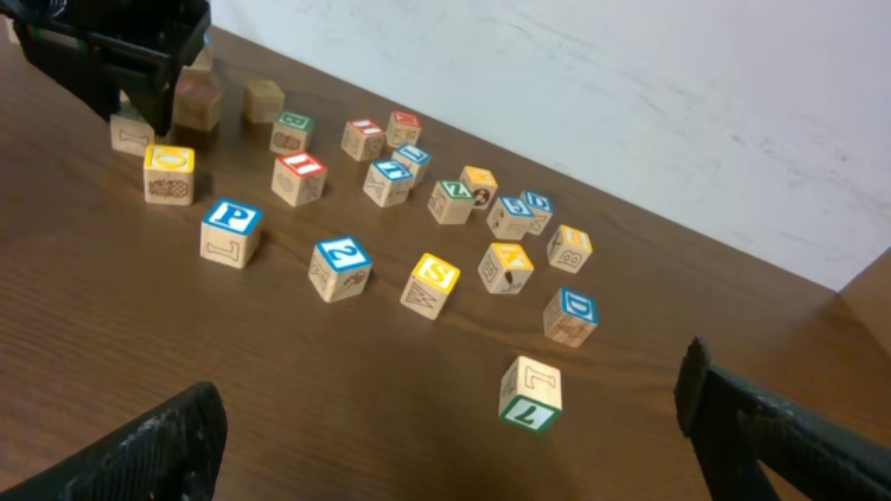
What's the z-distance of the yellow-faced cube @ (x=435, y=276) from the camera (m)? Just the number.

0.319

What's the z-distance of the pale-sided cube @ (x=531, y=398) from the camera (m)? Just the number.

0.269

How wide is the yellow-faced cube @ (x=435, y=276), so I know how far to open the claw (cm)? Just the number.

2.8

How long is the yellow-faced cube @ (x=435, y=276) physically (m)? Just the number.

0.041

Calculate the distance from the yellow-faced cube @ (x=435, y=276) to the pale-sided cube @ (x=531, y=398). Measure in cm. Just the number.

10.4

